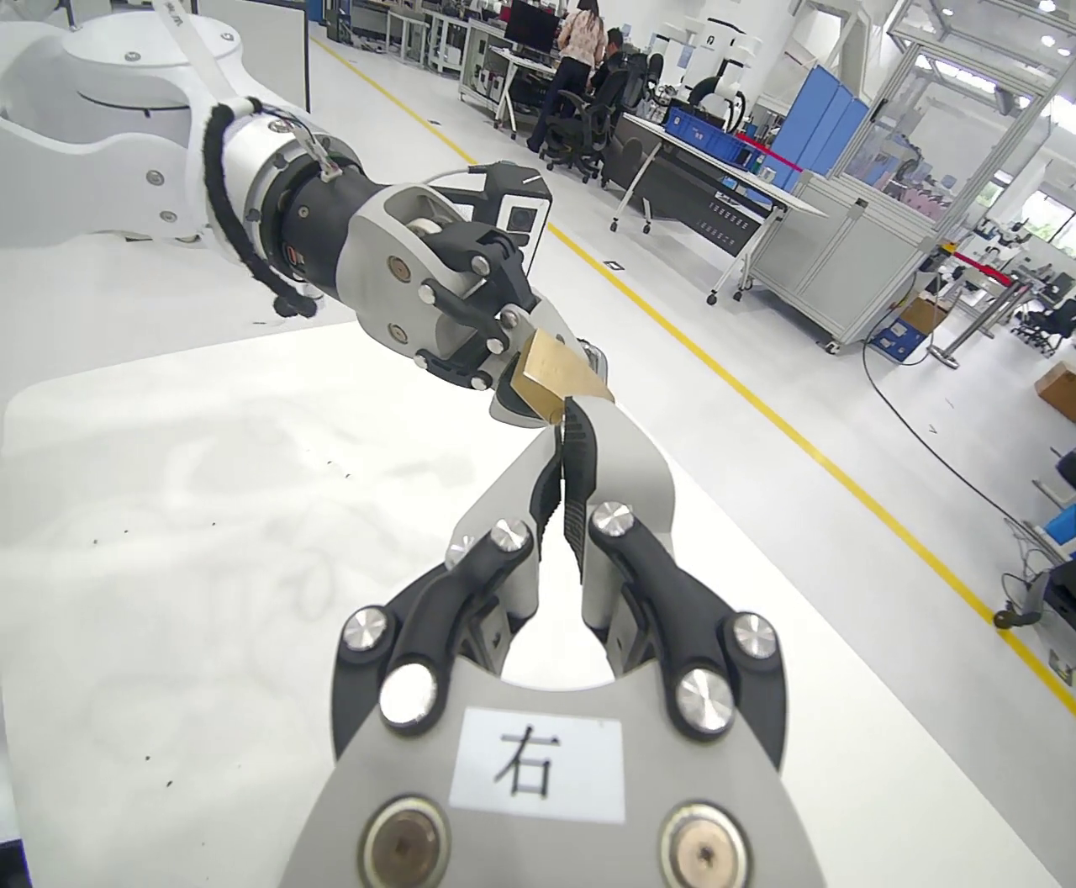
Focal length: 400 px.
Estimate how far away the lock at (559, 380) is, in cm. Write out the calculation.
Actual span ≈ 3.2 cm
Endpoints: (532, 408), (581, 359)
Span in pixels = √((581 − 532)² + (408 − 359)²) = 69 px
Depth = focal length × actual span ÷ span in pixels = 400 × 3.2 ÷ 69 = 18.6 cm
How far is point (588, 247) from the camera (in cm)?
284.0
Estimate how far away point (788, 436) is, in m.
1.903
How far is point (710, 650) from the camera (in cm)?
6.6
